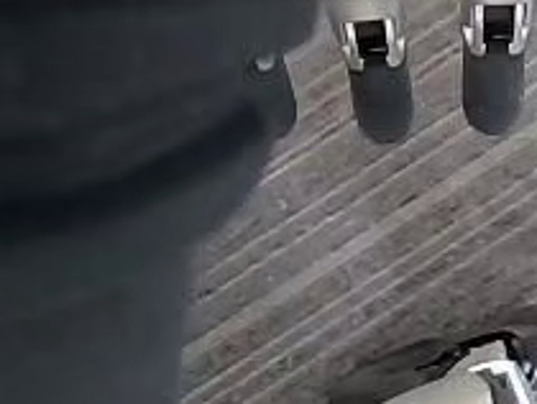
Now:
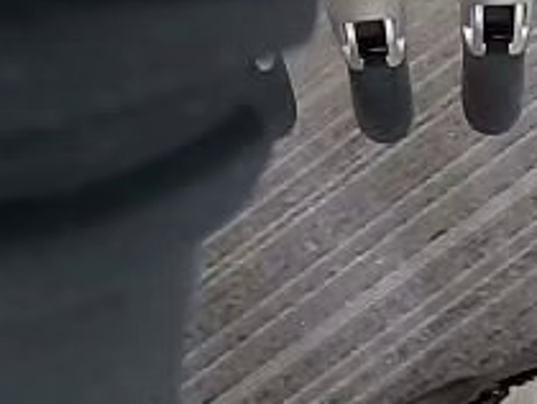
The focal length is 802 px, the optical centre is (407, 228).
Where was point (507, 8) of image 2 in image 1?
on the gripper
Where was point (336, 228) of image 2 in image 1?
[307, 188]
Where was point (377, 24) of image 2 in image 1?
on the gripper
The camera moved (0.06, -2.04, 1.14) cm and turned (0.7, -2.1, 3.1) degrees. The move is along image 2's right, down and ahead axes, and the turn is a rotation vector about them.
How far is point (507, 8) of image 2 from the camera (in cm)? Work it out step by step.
In image 1: it moves with the camera, so can't triangulate
Depth ≈ 19.1 cm
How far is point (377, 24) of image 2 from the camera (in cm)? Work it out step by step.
In image 1: it moves with the camera, so can't triangulate
Depth ≈ 17.6 cm
